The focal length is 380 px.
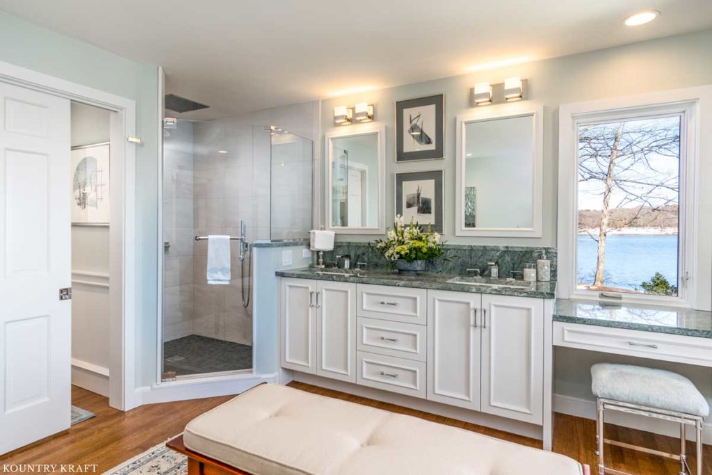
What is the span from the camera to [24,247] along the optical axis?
7.61 feet

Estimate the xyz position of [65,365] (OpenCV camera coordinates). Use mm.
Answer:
(-1900, 835, 2508)

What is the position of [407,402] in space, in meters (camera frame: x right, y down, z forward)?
(0.38, 1.24, 2.89)

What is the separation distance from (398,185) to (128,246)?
2.16 meters

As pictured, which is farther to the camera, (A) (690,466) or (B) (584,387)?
(B) (584,387)

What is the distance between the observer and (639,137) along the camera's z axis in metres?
2.62

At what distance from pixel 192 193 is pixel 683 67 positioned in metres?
3.50

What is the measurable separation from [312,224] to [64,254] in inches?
77.3

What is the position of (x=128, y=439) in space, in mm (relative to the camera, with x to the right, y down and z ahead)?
(-1423, 1264, 2400)

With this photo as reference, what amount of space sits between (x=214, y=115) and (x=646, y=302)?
4321 millimetres

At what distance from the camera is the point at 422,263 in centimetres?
306

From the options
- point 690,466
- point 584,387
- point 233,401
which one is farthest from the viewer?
point 584,387

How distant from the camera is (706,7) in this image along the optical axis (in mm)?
2141

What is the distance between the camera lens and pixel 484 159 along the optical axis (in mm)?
3002

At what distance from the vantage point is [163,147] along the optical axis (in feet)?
9.71

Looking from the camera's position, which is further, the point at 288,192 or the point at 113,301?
the point at 288,192

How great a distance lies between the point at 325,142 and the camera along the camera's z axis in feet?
12.2

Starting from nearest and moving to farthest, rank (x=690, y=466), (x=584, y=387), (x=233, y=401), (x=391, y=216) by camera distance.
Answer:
(x=233, y=401)
(x=690, y=466)
(x=584, y=387)
(x=391, y=216)

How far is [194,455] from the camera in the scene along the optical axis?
1.52 m

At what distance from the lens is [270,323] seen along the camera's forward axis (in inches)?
126

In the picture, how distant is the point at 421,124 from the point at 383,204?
29.4 inches

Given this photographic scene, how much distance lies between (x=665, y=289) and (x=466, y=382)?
1460 mm

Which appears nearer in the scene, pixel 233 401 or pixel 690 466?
pixel 233 401
